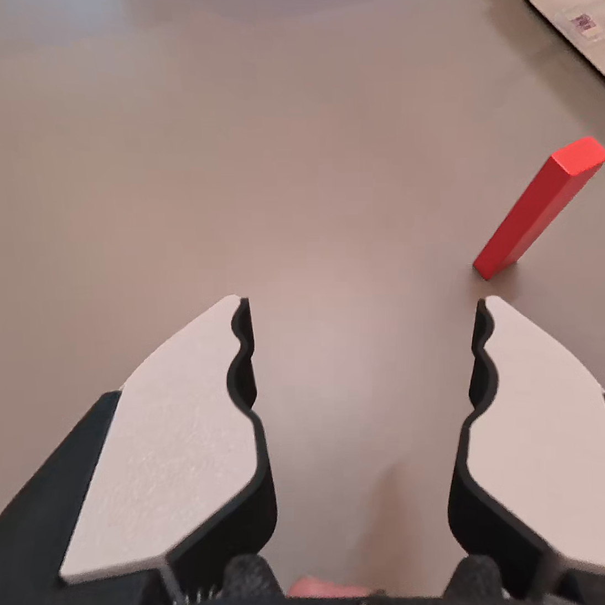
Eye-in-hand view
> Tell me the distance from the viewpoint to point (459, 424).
22.3 cm.
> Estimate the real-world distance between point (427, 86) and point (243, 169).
16.4 cm.
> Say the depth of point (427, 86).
34.1 cm.
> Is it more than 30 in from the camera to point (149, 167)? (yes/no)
No.
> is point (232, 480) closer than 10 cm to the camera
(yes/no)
Yes.
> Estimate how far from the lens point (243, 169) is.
29.1 cm.
